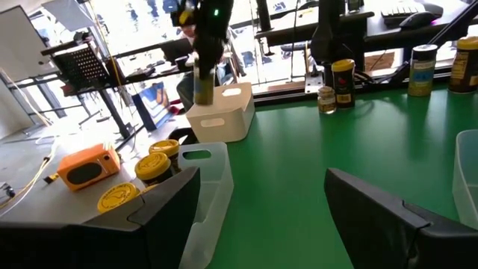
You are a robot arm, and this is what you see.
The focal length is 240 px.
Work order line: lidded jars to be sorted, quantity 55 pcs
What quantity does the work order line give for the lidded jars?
The work order line gives a quantity of 55 pcs.
How much left-right adjustment before the fingers are lined up with the white tub at (220, 112)? (in cm) Return JSON. Positive means left.
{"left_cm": 5.7}
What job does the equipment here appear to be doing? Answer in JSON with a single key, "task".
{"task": "apparently moving jars or bottles into or out of bins"}
Quick check: fingertips to the white tub at (220, 112), along the approach axis, how far? (in cm) Return JSON.
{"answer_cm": 42.5}
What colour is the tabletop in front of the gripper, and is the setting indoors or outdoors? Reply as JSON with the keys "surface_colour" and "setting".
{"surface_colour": "green", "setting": "indoors"}
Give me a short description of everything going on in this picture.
A dark two-fingered gripper reaches over a workspace with pale plastic bins and several jars and bottles, some with yellow lids. Another dark arm or gripper is above one of the bins, holding a container. Behind them are desk equipment, an orange box-shaped object and bright windows.
